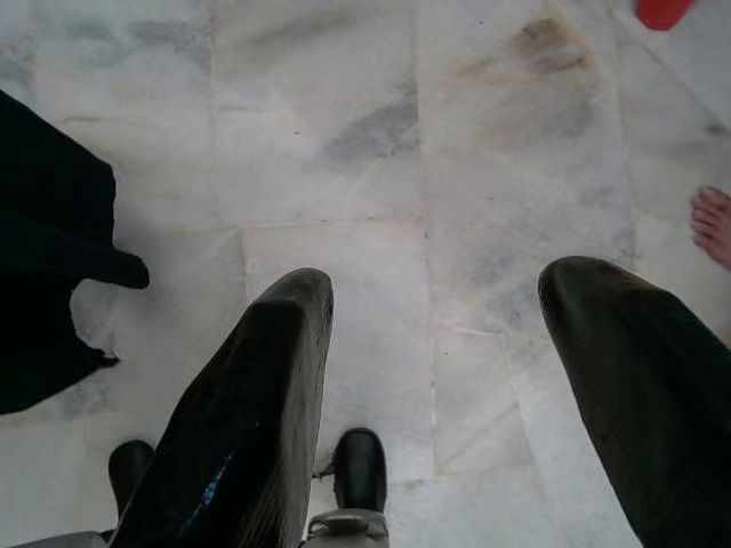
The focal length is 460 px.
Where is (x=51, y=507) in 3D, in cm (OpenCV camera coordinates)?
(-43.2, 32.8, 63.0)

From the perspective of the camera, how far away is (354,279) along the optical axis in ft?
2.235

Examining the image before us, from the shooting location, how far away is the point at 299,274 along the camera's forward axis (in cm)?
10.2

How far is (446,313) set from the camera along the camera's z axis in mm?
677

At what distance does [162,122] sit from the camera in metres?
0.704

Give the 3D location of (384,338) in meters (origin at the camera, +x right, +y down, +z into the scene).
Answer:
(0.024, 0.102, 0.671)

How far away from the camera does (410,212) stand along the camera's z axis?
69.5 cm

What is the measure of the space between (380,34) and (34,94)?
0.542 meters

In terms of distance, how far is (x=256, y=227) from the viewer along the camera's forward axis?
68.9 centimetres

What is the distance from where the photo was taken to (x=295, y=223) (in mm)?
691

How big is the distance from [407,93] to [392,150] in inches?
3.72

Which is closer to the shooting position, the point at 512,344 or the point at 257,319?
the point at 257,319

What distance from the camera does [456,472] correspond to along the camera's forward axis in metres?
0.650

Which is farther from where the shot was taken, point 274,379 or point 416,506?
point 416,506

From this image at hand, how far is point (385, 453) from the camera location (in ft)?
2.134

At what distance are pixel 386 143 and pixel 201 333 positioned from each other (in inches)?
15.55

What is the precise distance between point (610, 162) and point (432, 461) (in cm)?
52.9

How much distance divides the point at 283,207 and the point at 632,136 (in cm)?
55.6

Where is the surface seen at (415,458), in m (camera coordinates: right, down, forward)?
(0.067, 0.269, 0.651)

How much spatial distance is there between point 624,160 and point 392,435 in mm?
551

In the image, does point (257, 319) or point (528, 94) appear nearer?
point (257, 319)
